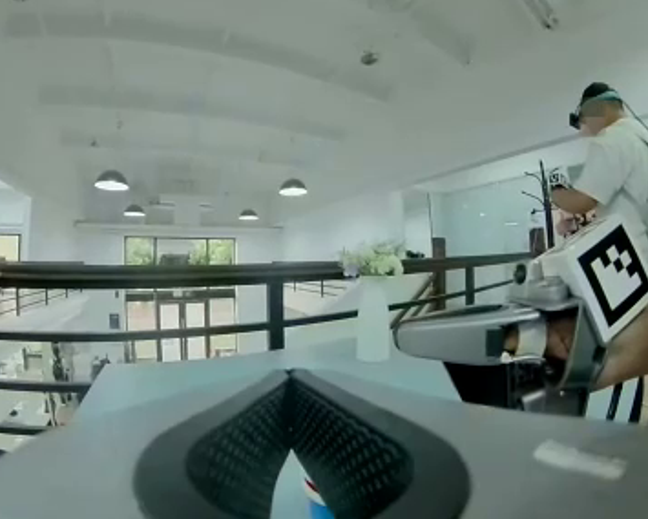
1. If I'm looking through this camera, how far away is pixel (41, 185)?
3.43 meters
2. If I'm looking through this camera, how far away is the dark metal railing @ (148, 273)?
0.79 meters
3. If I'm looking through this camera, how far away is pixel (378, 337)?
0.76 meters
4. If I'm looking through this camera, how far away is pixel (128, 258)?
5.28 meters
5. If I'm looking through this camera, how far away is pixel (44, 117)?
2.84 meters
6. If I'm looking through this camera, how far away is pixel (442, 141)?
3.52 meters
7. Which one is deeper in the image, pixel (35, 258) or pixel (298, 216)?
Pixel (298, 216)
